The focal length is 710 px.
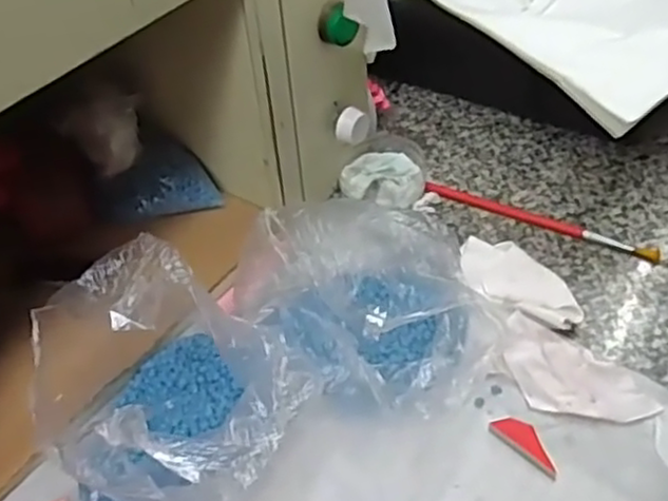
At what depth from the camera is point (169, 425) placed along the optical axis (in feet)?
1.333

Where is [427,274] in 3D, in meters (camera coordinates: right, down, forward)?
(0.050, 0.012, 0.399)

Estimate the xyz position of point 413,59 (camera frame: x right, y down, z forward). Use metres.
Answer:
(0.072, -0.177, 0.654)

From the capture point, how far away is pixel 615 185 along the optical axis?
0.562 m

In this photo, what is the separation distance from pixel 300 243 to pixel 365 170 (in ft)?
0.458

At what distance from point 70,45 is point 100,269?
120 mm

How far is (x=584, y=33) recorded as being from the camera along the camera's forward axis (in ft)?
1.744

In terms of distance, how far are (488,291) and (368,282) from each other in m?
0.103

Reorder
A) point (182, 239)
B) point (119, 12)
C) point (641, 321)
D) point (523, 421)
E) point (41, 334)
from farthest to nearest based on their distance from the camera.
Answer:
point (182, 239), point (641, 321), point (523, 421), point (41, 334), point (119, 12)

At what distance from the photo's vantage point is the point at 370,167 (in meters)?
0.562

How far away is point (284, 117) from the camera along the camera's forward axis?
0.469 meters

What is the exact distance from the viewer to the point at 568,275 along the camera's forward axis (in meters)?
0.496

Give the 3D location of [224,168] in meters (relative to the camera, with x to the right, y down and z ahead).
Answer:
(-0.083, -0.062, 0.530)

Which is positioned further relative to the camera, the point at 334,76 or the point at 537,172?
the point at 537,172

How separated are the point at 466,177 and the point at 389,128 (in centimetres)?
8.8

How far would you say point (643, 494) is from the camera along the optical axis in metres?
0.390

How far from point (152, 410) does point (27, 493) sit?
0.082m

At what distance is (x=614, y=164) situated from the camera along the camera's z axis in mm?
580

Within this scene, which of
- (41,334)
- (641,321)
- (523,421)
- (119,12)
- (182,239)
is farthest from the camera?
(182,239)

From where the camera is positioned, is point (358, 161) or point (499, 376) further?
point (358, 161)

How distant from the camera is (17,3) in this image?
0.908 ft

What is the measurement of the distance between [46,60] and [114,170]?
196 mm

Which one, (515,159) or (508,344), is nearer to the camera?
(508,344)
